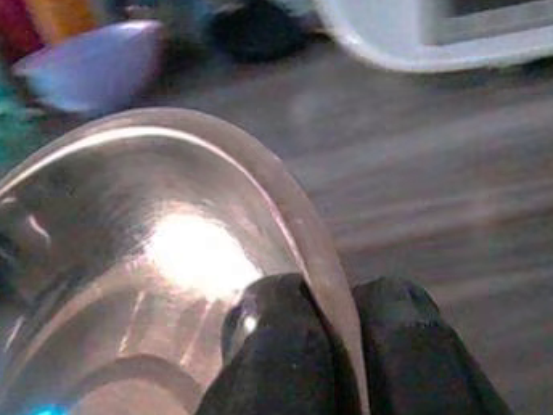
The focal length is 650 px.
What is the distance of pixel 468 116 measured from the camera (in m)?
0.392

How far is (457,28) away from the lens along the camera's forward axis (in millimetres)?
423

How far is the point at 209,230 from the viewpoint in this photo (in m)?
0.148

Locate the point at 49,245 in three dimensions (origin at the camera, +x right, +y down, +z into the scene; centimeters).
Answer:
(-6.1, 1.0, 17.6)

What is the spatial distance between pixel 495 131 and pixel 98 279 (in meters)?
0.263

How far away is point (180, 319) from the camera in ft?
0.497

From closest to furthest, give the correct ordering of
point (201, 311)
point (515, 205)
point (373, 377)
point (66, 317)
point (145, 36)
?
1. point (373, 377)
2. point (201, 311)
3. point (66, 317)
4. point (515, 205)
5. point (145, 36)

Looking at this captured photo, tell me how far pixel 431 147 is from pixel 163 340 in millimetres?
253

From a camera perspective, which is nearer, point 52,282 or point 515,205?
point 52,282

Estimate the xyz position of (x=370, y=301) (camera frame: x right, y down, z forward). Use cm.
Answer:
(1.2, 1.3, 8.6)

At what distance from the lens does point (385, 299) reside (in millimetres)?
86

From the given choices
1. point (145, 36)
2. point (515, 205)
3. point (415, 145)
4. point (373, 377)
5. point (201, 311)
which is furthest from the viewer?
point (145, 36)

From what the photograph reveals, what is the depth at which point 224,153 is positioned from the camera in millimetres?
119

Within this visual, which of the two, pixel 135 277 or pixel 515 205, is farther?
pixel 515 205

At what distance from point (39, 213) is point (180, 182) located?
4.7 centimetres

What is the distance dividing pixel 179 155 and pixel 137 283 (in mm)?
43

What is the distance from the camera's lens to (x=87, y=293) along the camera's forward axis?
176 millimetres

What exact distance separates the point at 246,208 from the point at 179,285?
38 mm

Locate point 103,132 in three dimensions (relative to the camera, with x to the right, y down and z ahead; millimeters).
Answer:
(-39, -17, 150)

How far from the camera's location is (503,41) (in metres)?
0.411

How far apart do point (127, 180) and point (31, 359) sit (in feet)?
0.207

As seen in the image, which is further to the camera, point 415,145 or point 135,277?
point 415,145

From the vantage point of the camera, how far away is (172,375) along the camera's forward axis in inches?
5.73
